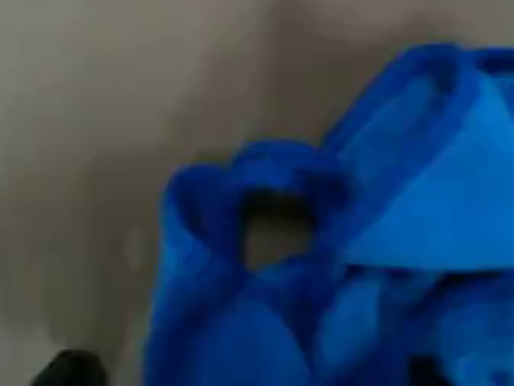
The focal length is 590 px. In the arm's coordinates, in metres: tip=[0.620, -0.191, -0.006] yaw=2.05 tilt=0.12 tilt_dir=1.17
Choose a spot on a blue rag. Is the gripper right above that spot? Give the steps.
Blue rag: pixel (371, 318)
Going straight down, the gripper lands at: (252, 366)
Error right in the image: about 0.024 m
Error up in the image: about 0.029 m
Image right, in the arm's axes = (cos(yaw), sin(yaw)) = (cos(2.05), sin(2.05)) = (-0.461, 0.887)
Image up, in the arm's axes = (-sin(yaw), cos(yaw)) = (-0.887, -0.461)
Move = error right * image right + error up * image up = 0.024 * (-0.461, 0.887) + 0.029 * (-0.887, -0.461) = (-0.037, 0.008) m
Target = tip + move = (0.620, -0.191) + (-0.037, 0.008) = (0.583, -0.183) m
Distance to move = sqrt((-0.037)^2 + 0.008^2) = 0.038 m
Lined up (within 0.02 m)? 0.038 >= 0.02, so no
